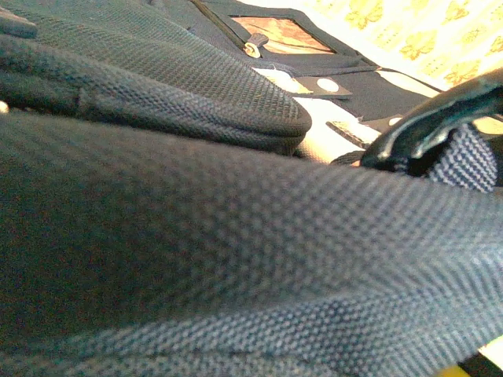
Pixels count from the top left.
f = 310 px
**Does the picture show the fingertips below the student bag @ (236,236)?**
Yes.

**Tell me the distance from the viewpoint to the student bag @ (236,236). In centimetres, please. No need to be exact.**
5 cm.

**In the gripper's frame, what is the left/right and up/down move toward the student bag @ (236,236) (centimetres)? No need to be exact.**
Left by 0 cm / up by 4 cm.

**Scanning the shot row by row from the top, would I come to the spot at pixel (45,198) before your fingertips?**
Yes.

